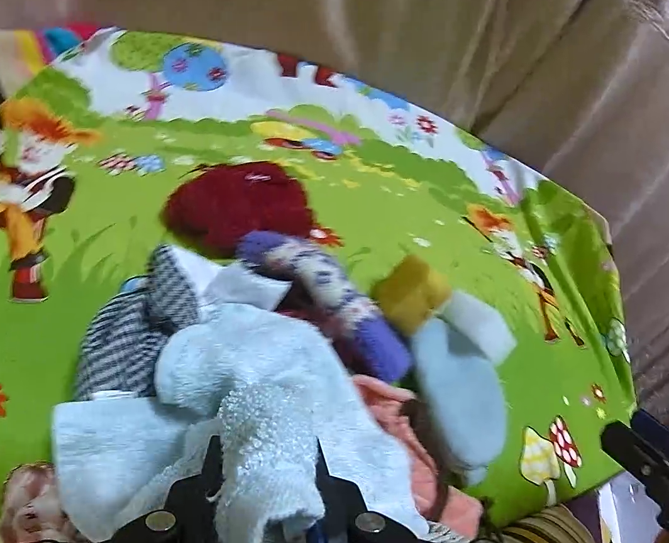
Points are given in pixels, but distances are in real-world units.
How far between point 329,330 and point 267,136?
328mm

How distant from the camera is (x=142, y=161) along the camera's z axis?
33.3cm

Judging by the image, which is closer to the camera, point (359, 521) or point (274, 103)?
point (359, 521)

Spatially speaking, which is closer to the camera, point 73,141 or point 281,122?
point 73,141

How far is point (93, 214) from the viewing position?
0.260m

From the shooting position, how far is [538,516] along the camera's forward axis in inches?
9.04

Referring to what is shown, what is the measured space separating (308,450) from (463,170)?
65.1cm

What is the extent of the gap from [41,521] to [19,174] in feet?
0.979

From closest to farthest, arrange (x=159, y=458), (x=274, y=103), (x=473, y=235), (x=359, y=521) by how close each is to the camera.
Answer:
(x=359, y=521), (x=159, y=458), (x=473, y=235), (x=274, y=103)

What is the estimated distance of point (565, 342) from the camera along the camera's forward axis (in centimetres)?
43.2

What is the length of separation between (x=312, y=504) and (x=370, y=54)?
63.1 cm

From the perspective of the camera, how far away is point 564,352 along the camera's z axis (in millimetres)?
412

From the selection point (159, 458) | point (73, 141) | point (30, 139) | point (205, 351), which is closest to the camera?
point (159, 458)

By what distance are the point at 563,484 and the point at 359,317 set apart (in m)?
0.261

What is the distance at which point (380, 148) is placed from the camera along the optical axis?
1.903 ft

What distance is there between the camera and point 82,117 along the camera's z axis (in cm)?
35.8

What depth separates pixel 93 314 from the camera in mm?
202

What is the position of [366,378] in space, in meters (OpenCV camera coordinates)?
(0.018, 0.055, 0.199)

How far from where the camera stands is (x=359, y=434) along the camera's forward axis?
14.8 cm

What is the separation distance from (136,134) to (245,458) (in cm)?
38.8

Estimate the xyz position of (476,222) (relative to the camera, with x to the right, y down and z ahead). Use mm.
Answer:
(207, -76, 536)

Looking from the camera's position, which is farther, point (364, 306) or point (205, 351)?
point (364, 306)

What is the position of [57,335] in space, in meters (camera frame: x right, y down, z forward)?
(-0.160, 0.032, 0.182)
